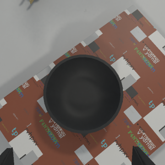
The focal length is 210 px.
[request] Less than 20cm between the lens and the bowl located at [83, 94]?
A. Yes B. No
[reply] B. No
[request] Would you say the point at [128, 100] lies more than 40cm from where the camera is?
A. Yes B. No
[reply] B. No
[request] distance between the bowl located at [83, 94] and the point at [99, 80]?
A. 2.5cm B. 4.0cm
[reply] A. 2.5cm
[request] How far from the camera would you say the book located at [142, 113] is?
A. 47.6cm B. 24.3cm
[reply] B. 24.3cm
[request] Is the point at [13, 89] nearer to the point the photo was taken from than the point at [70, 149]?
A. No B. Yes
[reply] A. No
[request] Tell me the distance between the camera and the point at [103, 19].
A. 29.5cm B. 20.9cm C. 14.8cm
[reply] A. 29.5cm
[request] Estimate how far from the lens the point at [99, 80] is.
A. 24.3cm B. 41.5cm C. 120.2cm D. 70.6cm
[reply] A. 24.3cm
